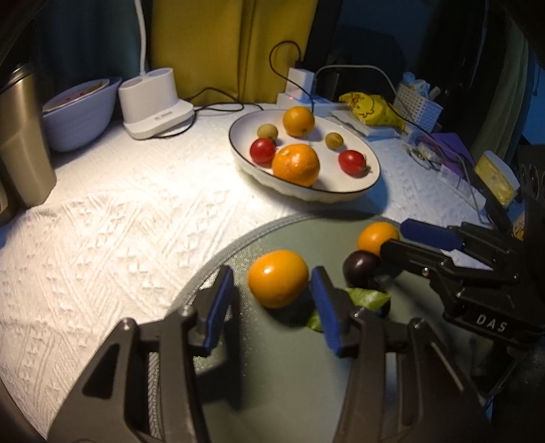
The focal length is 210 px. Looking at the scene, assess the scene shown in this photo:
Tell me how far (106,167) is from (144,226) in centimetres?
12.0

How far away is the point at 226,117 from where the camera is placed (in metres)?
0.300

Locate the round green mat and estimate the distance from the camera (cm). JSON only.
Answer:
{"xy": [299, 368], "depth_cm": 10.2}

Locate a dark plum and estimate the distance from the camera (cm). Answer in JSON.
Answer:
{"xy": [360, 264], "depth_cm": 13.1}

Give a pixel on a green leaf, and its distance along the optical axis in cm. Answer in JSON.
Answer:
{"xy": [367, 299], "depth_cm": 10.8}

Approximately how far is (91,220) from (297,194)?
190mm

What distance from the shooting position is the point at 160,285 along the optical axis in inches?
4.81

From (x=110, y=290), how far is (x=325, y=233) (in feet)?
0.577

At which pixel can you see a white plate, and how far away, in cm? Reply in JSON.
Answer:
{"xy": [360, 191], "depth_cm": 17.4}

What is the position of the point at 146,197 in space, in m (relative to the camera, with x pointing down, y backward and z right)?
(-0.021, -0.168, -0.114)

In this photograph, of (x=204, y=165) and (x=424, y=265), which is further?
(x=204, y=165)

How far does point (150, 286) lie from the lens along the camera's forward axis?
12.0 centimetres

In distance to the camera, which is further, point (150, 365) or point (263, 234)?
point (263, 234)

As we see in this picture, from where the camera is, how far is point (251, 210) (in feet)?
0.592

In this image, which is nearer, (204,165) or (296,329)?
(296,329)

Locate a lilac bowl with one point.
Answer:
(79,112)

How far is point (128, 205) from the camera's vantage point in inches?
6.21

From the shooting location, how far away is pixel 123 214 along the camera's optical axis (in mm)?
150

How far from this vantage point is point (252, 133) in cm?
24.2

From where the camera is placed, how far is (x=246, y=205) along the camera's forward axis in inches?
7.19

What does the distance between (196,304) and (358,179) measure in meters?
0.212

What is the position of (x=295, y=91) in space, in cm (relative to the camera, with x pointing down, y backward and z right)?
(-23.6, -32.9, 4.5)
